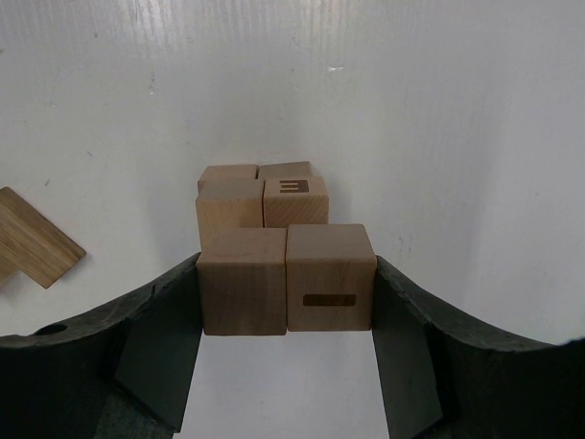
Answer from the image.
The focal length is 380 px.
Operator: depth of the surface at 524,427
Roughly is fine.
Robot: Roughly 0.05 meters.
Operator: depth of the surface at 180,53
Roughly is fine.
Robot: Roughly 0.20 meters.
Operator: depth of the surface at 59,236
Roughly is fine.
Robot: Roughly 0.24 meters.
